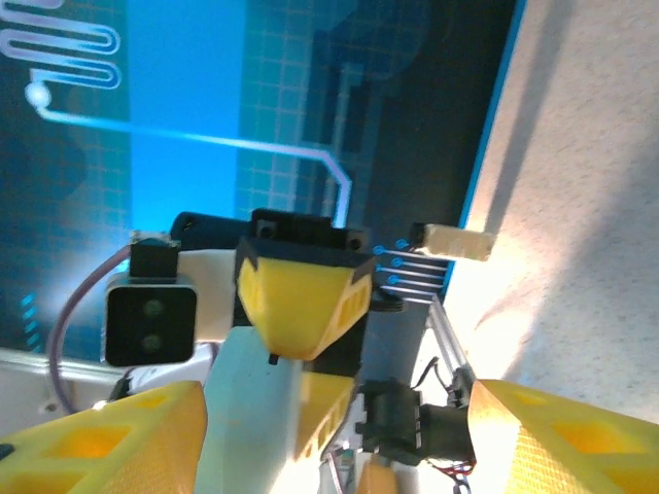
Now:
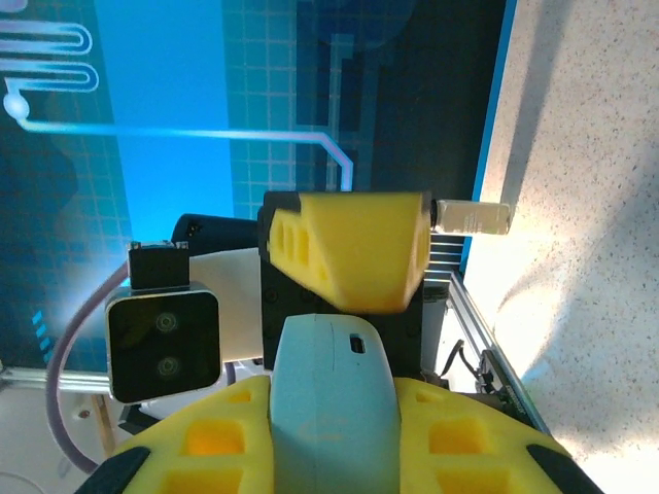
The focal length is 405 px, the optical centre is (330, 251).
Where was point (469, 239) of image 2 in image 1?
[452, 263]
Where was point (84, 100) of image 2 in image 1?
[104, 96]
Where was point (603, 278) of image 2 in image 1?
[565, 305]
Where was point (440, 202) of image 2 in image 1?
[428, 226]
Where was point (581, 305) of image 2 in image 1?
[545, 328]
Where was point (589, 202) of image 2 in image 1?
[558, 237]
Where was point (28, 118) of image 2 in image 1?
[47, 108]
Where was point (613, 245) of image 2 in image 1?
[574, 276]
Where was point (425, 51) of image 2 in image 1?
[427, 88]
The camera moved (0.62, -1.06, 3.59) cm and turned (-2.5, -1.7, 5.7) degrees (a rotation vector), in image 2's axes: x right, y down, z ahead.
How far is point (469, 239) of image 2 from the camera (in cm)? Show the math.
Same point in image 1: (452, 263)
Lens distortion: small
Without the rotation = (452, 263) rotated by (2.5, 1.7, -5.7) degrees = (465, 232)
Disparity in y = 232 − 239 = -7 px, too small to triangulate
Depth ≈ 70.0 cm
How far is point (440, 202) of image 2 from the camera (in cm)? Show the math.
Same point in image 1: (428, 226)
Lens distortion: small
Without the rotation = (428, 226) rotated by (2.5, 1.7, -5.7) degrees = (437, 198)
Disparity in y = 198 − 202 = -4 px, too small to triangulate
Depth ≈ 50.6 cm
